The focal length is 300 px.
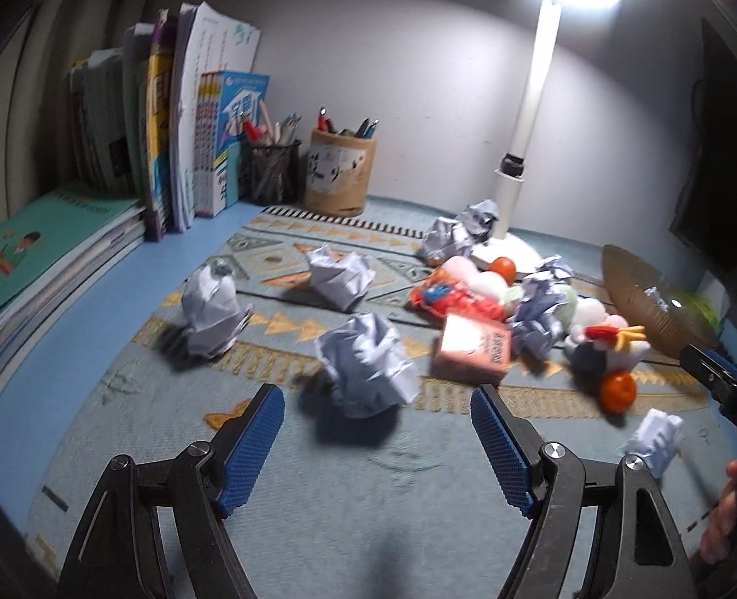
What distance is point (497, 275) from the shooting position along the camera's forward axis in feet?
0.991

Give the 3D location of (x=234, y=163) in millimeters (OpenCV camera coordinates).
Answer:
(-204, -207, 396)

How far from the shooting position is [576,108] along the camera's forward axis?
0.355 metres

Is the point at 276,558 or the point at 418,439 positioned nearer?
the point at 276,558

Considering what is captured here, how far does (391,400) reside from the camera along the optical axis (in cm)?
16.1

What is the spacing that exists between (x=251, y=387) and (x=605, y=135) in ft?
2.144

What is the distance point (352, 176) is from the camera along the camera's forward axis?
40.2 cm

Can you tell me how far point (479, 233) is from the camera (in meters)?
0.393

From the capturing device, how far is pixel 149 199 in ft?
0.925

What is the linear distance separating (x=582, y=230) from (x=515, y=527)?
22.17 inches

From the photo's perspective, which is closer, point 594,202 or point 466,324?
point 466,324

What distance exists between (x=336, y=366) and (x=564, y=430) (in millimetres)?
183

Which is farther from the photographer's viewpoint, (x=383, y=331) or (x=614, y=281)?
(x=614, y=281)

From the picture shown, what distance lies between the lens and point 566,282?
1.060ft

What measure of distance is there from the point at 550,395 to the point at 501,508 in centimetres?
11.7

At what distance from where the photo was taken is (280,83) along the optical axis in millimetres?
397

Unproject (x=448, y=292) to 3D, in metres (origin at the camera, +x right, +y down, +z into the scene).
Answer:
(0.073, -0.007, 0.271)

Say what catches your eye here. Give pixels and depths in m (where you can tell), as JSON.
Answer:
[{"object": "tan pen holder", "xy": [340, 174], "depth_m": 0.396}, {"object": "black mesh pen cup", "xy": [273, 171]}, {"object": "patterned blue mat", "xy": [329, 497], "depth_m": 0.135}]
